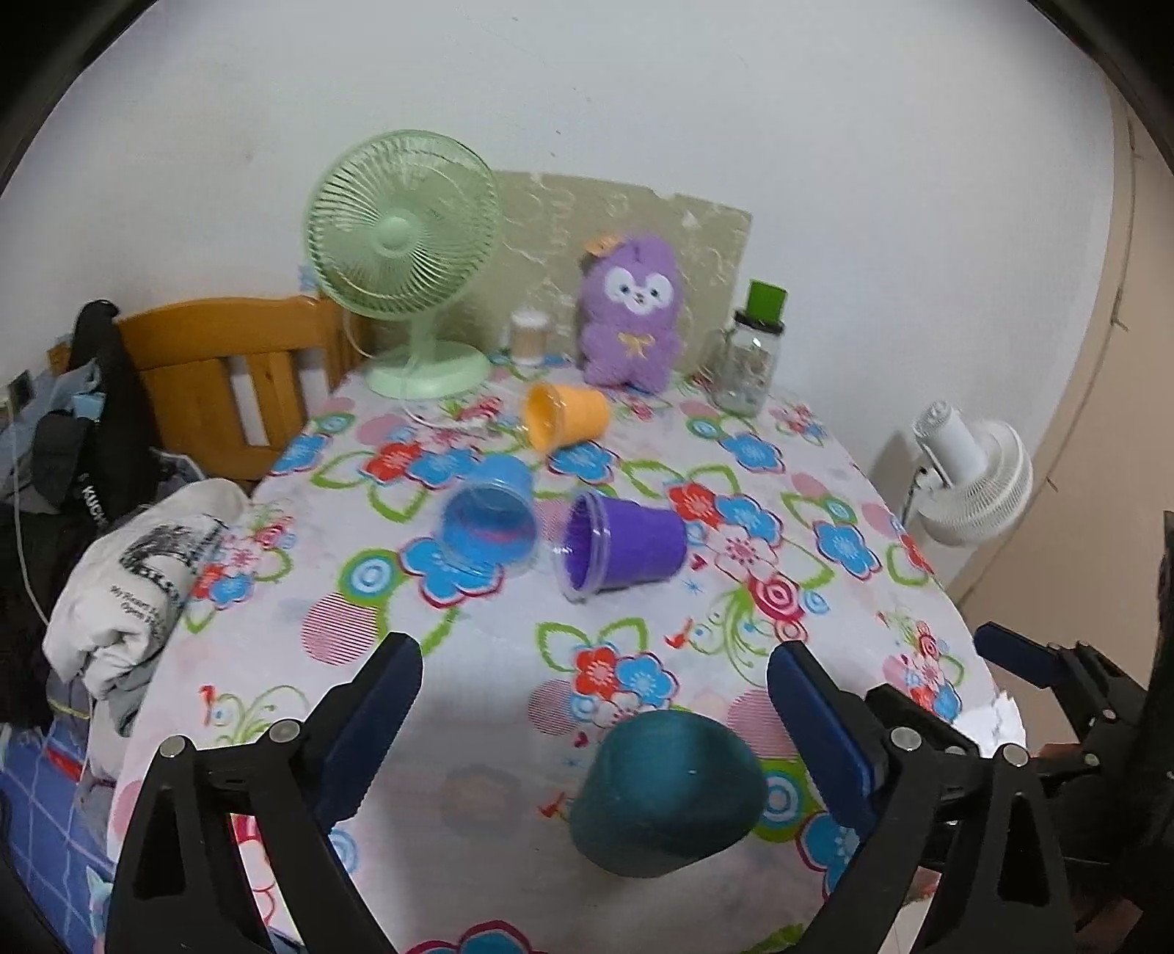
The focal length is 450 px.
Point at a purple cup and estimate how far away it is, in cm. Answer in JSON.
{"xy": [617, 544], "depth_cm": 28.7}
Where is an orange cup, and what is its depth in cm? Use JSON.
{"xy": [560, 415], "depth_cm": 42.0}
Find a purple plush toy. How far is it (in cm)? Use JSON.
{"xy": [629, 293], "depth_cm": 54.6}
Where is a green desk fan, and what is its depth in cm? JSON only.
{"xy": [401, 220], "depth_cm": 34.4}
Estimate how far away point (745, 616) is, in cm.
32.7
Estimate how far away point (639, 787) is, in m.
0.125
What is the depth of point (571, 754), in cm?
23.2
